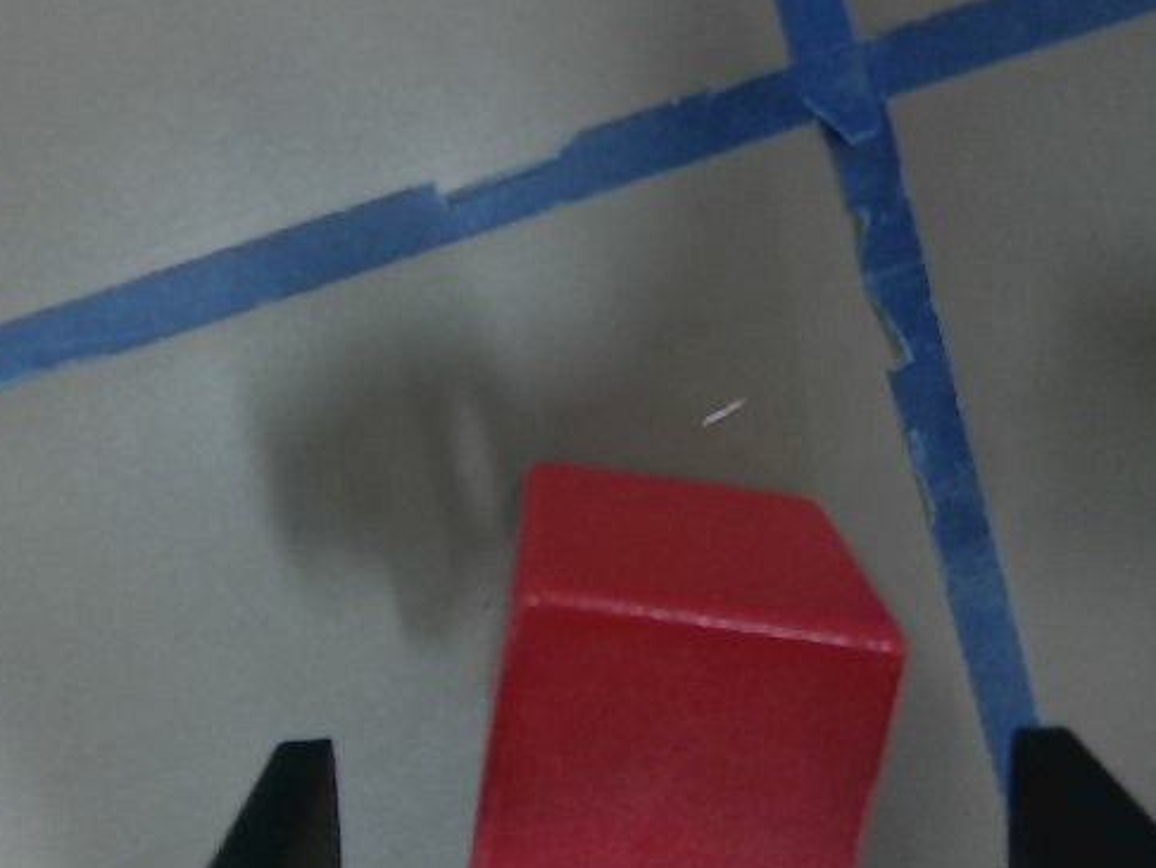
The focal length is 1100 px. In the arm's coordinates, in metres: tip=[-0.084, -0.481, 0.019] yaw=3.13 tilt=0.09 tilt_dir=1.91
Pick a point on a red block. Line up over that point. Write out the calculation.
Red block: pixel (683, 716)
Spot straight below the gripper: (665, 758)
Gap right in the image ≈ 0.001 m
Gap up in the image ≈ 0.019 m
Image right, in the arm's axes = (cos(yaw), sin(yaw)) = (cos(3.13), sin(3.13)) = (-1.000, 0.012)
Image up, in the arm's axes = (-sin(yaw), cos(yaw)) = (-0.012, -1.000)
Move = gap right × image right + gap up × image up = 0.001 × (-1.000, 0.012) + 0.019 × (-0.012, -1.000) = (-0.001, -0.019) m
New position = tip + move = (-0.084, -0.481) + (-0.001, -0.019) = (-0.085, -0.500) m
Length of the move = √((-0.001)² + (-0.019)²) = 0.019 m
Already lined up (within 0.02 m)? 0.019 < 0.02, so yes
